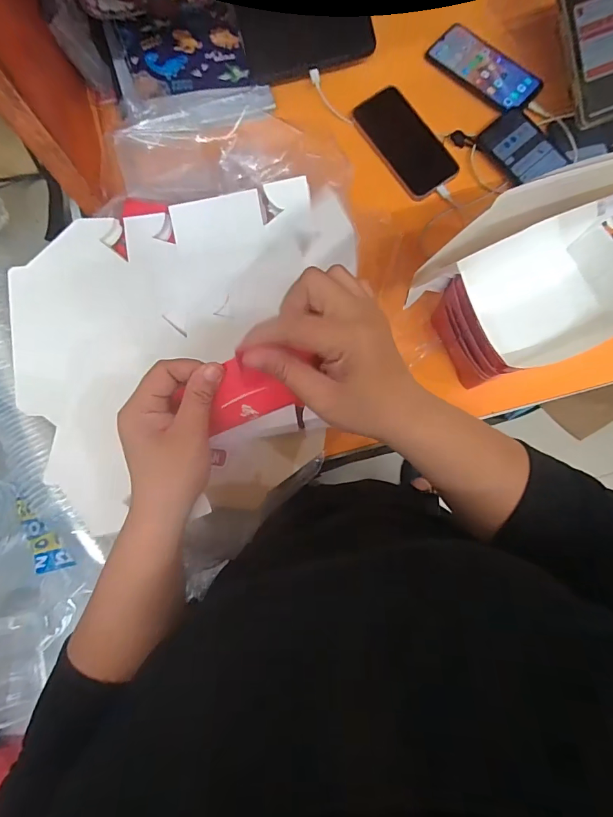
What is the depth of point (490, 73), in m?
0.59
